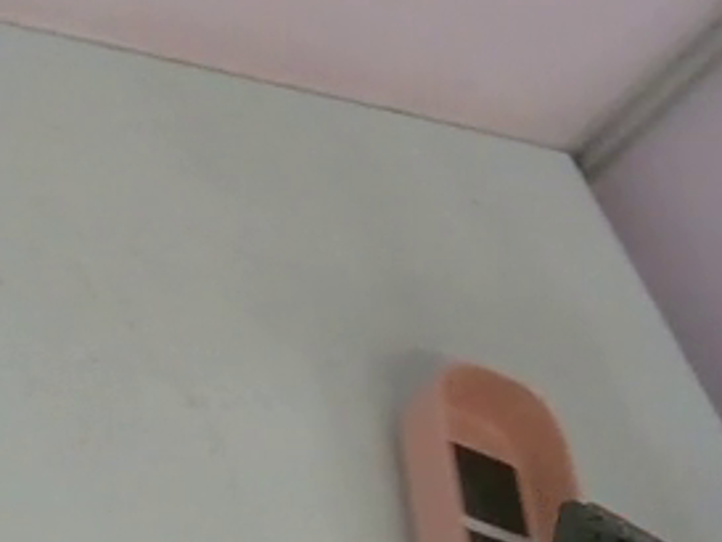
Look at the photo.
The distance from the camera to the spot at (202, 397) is 595 millimetres.
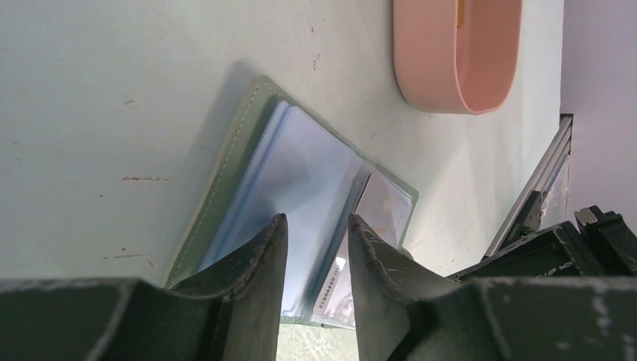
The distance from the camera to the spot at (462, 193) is 307 millimetres.
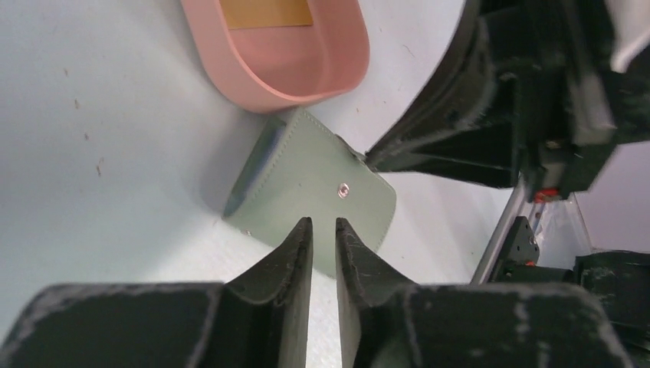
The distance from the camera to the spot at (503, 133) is 149 millimetres.
